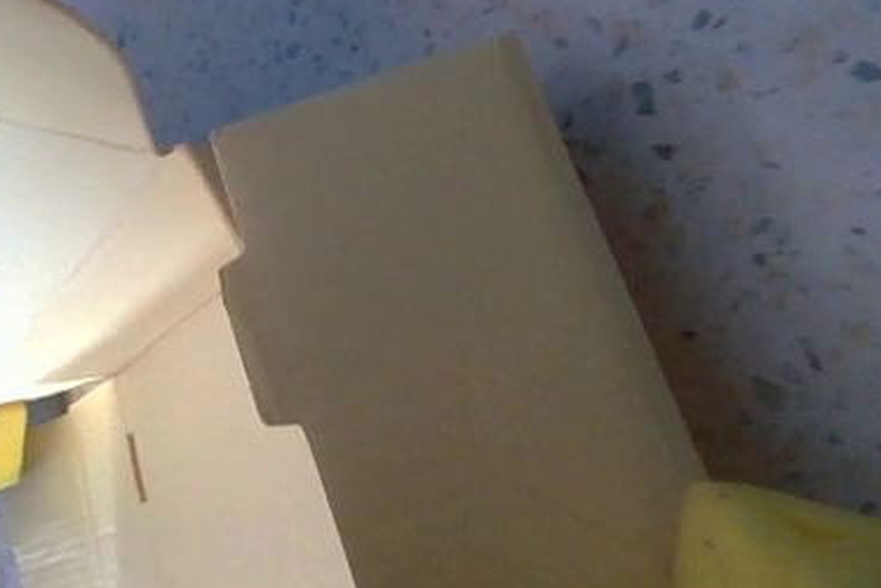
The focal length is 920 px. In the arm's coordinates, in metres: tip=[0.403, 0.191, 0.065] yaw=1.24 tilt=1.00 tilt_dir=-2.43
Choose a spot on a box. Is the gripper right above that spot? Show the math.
Box: at (360, 497)
Where the gripper would land: (375, 514)
Offset right in the image ≈ -0.001 m
Offset up in the image ≈ 0.001 m
Image right, in the arm's axes = (cos(yaw), sin(yaw)) = (cos(1.24), sin(1.24)) = (0.325, 0.946)
Image up, in the arm's axes = (-sin(yaw), cos(yaw)) = (-0.946, 0.325)
Move = offset right · image right + offset up · image up = -0.001 · (0.325, 0.946) + 0.001 · (-0.946, 0.325) = (-0.001, -0.001) m
Target = tip + move = (0.403, 0.191) + (-0.001, -0.001) = (0.402, 0.190) m
Distance to move = √((-0.001)² + (-0.001)²) = 0.001 m
Lined up (within 0.02 m)? 0.001 < 0.02, so yes
